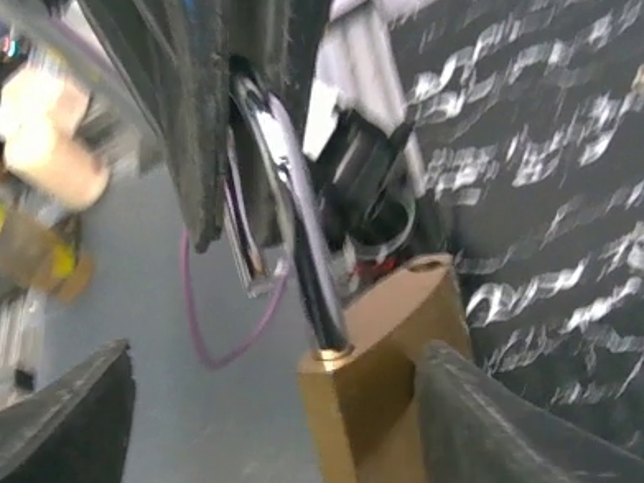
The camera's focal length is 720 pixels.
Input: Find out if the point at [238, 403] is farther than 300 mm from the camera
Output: Yes
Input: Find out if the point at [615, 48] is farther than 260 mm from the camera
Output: Yes
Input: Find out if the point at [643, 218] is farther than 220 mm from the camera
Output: Yes
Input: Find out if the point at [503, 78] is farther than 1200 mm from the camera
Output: No
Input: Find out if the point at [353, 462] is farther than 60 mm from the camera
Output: Yes
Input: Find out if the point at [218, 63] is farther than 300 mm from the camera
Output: No
